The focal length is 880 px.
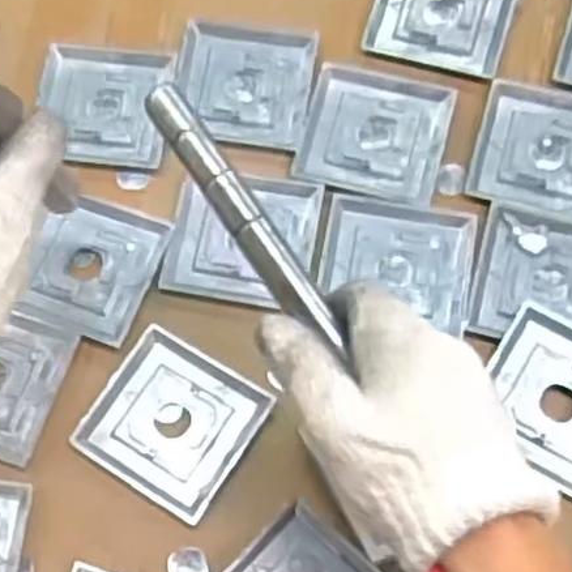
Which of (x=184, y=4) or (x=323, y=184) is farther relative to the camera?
(x=184, y=4)

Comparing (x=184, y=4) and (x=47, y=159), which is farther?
(x=184, y=4)

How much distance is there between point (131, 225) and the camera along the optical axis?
567mm

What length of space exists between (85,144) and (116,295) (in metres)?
0.114

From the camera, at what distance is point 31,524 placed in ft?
1.584

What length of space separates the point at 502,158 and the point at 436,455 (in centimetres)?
30.7

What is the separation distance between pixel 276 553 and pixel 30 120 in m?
0.262

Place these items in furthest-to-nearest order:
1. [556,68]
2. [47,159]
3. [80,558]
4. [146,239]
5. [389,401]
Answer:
[556,68]
[146,239]
[80,558]
[47,159]
[389,401]

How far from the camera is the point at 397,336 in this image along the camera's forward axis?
374mm

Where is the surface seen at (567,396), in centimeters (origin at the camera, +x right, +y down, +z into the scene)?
(16.0, 6.5, 52.7)

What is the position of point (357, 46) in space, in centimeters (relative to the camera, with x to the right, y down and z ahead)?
(4.6, -16.1, 63.8)

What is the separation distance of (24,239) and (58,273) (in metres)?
0.155

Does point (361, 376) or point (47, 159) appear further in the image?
point (47, 159)

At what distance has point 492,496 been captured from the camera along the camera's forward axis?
13.63 inches

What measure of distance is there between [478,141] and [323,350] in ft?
0.899

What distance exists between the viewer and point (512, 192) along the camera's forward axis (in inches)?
23.36

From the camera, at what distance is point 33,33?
63.1cm

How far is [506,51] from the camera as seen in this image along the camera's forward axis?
64.5 cm

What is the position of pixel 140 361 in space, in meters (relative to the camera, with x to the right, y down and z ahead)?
(-0.088, 0.045, 0.529)

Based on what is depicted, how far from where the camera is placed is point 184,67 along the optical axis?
24.27 inches

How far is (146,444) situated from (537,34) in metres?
0.389

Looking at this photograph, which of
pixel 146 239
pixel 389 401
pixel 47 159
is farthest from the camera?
pixel 146 239

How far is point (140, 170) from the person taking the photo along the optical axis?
58.7 centimetres
